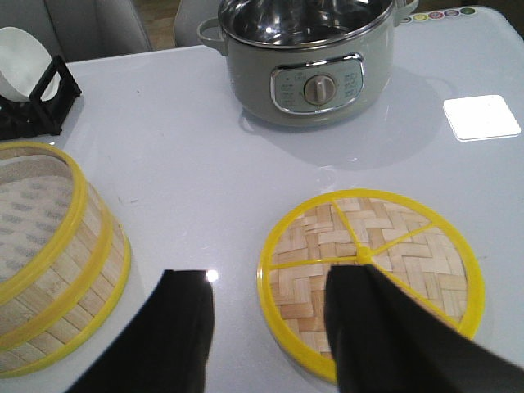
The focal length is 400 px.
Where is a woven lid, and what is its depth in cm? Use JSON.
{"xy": [382, 229], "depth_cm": 42.5}
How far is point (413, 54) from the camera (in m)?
0.67
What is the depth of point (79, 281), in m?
0.39
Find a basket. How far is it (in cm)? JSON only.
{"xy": [66, 251], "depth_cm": 36.8}
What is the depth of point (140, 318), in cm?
8.7
